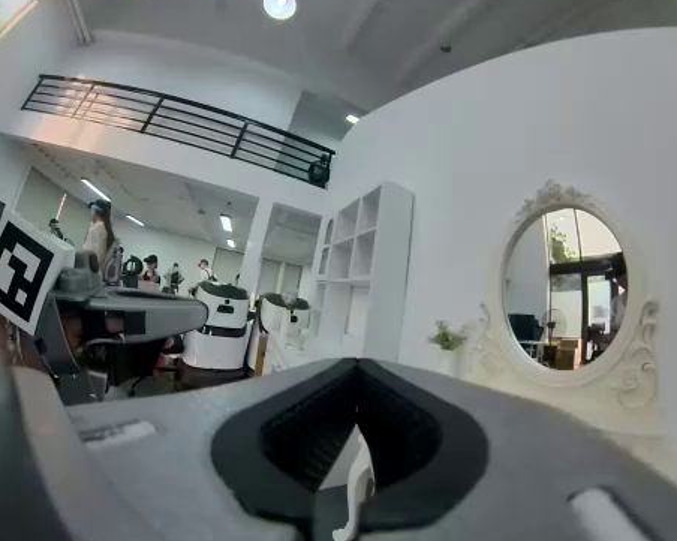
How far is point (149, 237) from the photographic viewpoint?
5.457 meters

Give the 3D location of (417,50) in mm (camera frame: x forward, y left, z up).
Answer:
(3248, -1561, 4542)

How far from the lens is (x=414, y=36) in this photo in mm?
2997

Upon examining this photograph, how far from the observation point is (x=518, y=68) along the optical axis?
2.446ft

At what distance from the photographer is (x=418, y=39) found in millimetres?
3033

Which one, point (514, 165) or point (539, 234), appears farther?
point (514, 165)

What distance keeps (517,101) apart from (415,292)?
1226 millimetres

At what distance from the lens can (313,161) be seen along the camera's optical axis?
402.4 cm

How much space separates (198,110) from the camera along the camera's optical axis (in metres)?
2.860

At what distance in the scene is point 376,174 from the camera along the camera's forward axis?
2.092 m

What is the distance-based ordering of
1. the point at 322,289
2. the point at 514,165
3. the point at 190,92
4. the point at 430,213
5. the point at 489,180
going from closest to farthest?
the point at 514,165, the point at 489,180, the point at 430,213, the point at 322,289, the point at 190,92

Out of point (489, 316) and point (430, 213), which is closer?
point (489, 316)

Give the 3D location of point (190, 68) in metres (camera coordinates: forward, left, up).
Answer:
(3.044, 3.038, 3.850)

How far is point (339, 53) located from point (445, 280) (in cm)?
513.7

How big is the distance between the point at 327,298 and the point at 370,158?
5.289 ft

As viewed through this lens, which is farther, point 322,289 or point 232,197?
point 232,197

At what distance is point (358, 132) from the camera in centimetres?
292.5

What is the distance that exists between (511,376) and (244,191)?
11.595 feet

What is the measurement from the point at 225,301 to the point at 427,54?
5.752 m

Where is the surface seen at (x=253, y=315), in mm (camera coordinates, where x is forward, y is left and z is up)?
(2481, 944, -509)

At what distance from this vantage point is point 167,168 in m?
2.604

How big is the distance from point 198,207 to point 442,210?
14.565 ft

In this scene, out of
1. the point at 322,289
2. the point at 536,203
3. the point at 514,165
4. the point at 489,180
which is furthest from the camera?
the point at 322,289
